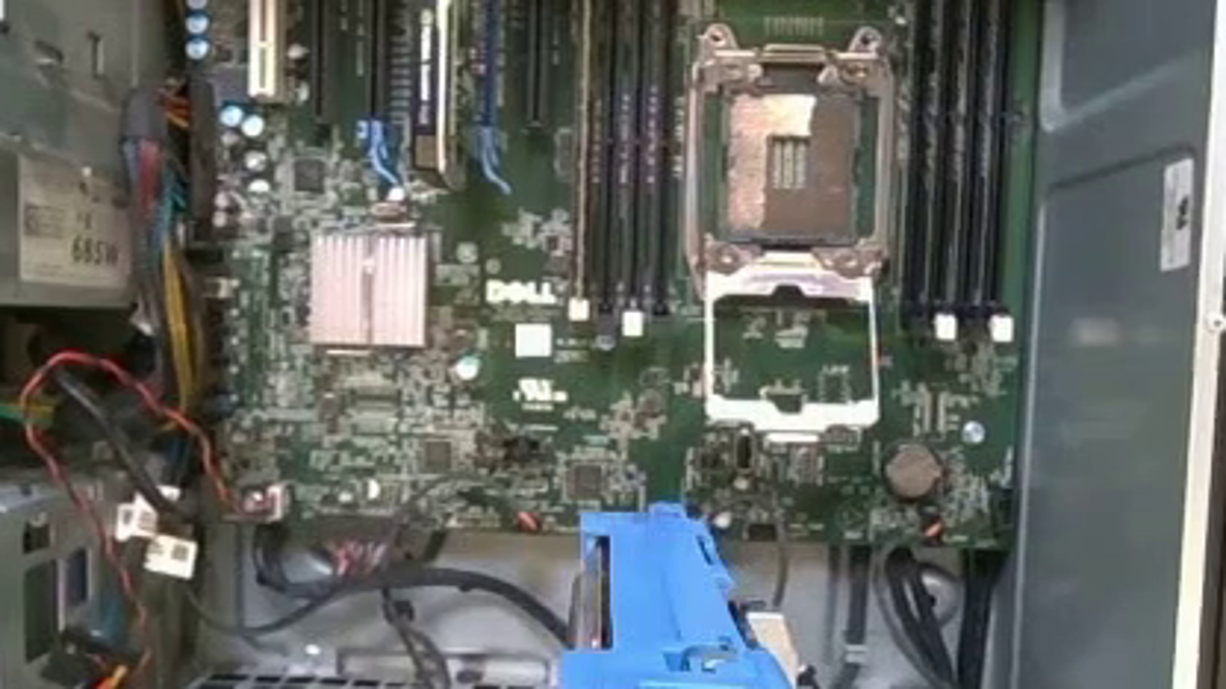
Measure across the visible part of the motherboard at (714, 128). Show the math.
Actual size ≈ 31.5 cm
Opposite edges: (199, 107), (1030, 141)
Apparent size = √((1030 - 199)² + (141 - 107)²) = 832 px
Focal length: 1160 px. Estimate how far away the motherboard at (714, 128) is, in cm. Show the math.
Depth = focal length · actual size / apparent size = 1160 · 31.5 / 832 = 43.9 cm
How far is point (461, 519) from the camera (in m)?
0.454
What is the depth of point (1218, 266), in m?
0.292
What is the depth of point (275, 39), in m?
0.426
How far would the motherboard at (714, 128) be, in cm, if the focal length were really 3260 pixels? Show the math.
Depth = focal length · actual size / apparent size = 3260 · 31.5 / 832 = 123.4 cm
